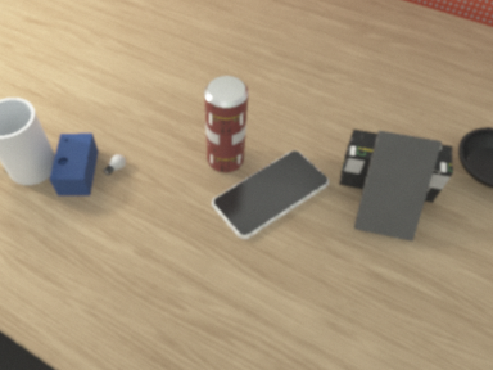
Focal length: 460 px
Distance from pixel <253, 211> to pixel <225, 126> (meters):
0.117 m
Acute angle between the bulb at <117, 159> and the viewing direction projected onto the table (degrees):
32 deg
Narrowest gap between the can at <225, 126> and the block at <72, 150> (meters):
0.160 m
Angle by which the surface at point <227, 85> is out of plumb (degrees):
90 deg
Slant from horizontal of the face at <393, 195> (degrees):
46 deg
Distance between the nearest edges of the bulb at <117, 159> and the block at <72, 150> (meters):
0.015 m
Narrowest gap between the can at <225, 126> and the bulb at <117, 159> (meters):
0.115 m
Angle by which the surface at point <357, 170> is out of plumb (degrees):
0 deg
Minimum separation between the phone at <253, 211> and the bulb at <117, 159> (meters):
0.138 m
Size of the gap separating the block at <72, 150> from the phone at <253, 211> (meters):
0.168 m
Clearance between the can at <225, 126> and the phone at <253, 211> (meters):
0.020 m
